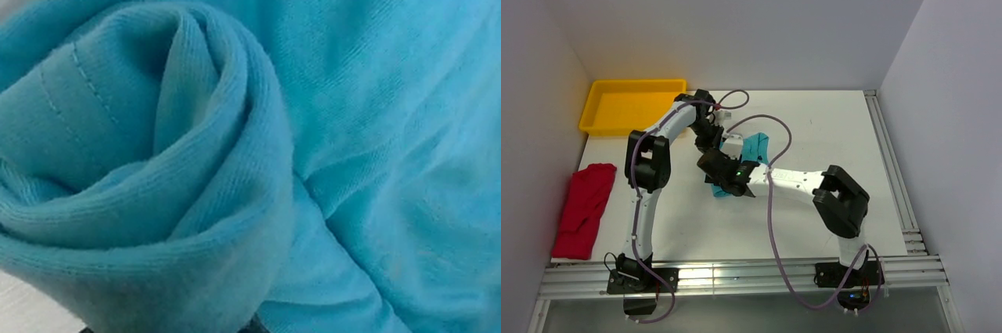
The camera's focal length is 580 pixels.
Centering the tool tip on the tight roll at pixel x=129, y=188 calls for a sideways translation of 0.8 cm to the left.
